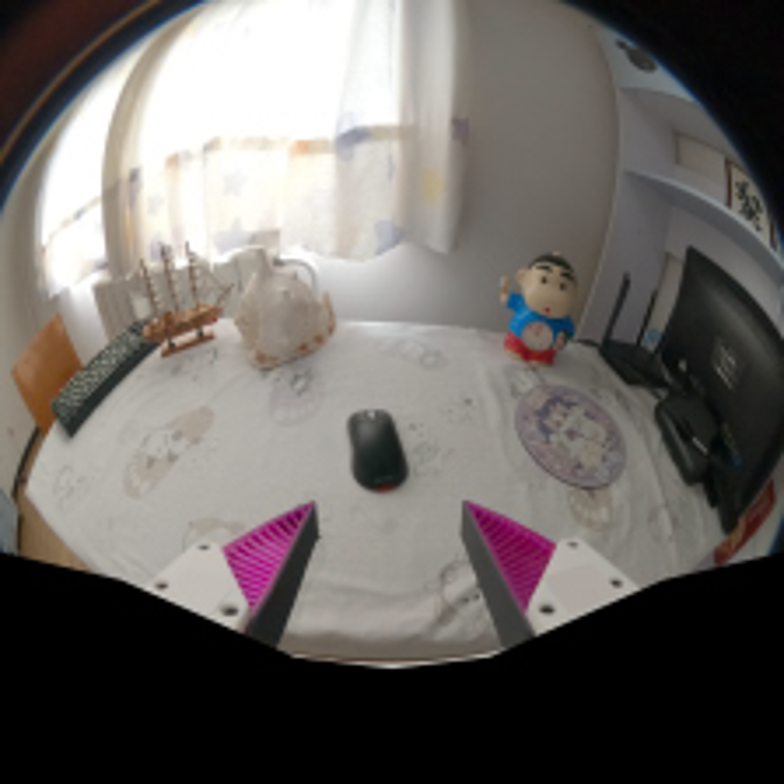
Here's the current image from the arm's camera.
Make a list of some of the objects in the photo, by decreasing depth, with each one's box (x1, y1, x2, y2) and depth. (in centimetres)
cartoon boy figurine: [500, 252, 578, 364]; 52.3 cm
wooden model ship: [140, 245, 231, 357]; 49.8 cm
white ceramic pitcher: [234, 248, 336, 368]; 47.7 cm
round purple mat: [514, 385, 626, 490]; 44.8 cm
black computer mouse: [346, 410, 410, 494]; 36.3 cm

